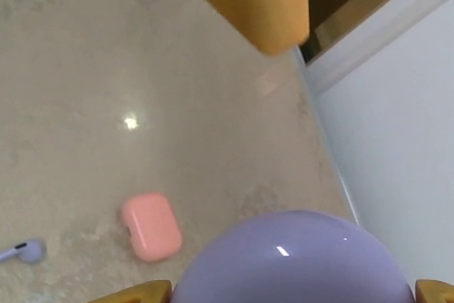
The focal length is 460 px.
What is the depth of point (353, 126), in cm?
76.5
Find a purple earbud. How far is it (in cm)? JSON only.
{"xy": [31, 251], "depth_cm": 32.6}
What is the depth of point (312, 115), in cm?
68.8
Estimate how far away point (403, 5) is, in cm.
71.3
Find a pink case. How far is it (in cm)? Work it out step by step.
Location: (149, 218)
Opposite edges: (140, 195), (163, 258)
Span in pixels = sqrt((163 - 140)^2 + (258 - 195)^2) = 67 px
Physical span: about 5.8 cm
Depth = focal length * physical span / span in pixels = 460 * 5.8 / 67 = 39.8 cm
